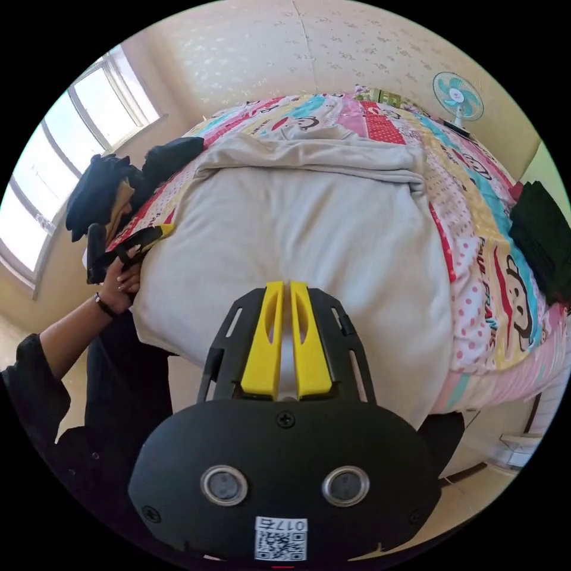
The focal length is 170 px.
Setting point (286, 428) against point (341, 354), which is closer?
point (286, 428)

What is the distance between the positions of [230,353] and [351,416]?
0.186 ft

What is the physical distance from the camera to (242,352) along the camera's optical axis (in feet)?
0.239

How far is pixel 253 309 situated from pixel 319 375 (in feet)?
0.172

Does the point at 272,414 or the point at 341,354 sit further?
the point at 341,354

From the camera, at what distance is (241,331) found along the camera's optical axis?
0.271ft

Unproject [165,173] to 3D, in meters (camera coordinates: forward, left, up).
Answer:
(0.424, 0.444, 0.437)

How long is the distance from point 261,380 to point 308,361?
0.88 inches

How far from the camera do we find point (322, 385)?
6.0 centimetres

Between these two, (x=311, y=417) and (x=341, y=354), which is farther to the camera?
(x=341, y=354)

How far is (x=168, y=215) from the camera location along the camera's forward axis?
30.5cm

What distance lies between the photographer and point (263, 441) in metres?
0.038

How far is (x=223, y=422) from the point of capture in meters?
0.042

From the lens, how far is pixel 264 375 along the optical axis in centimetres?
6.4

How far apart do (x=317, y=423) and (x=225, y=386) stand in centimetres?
3.9

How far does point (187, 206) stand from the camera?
28.6 cm

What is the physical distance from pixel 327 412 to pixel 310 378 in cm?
1.8

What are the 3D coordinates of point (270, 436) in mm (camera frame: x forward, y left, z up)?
(39, 4, -44)

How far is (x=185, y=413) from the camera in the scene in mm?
43

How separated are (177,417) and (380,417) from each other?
7.1cm

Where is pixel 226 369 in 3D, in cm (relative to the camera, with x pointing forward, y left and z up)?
(6.5, 2.5, -3.4)
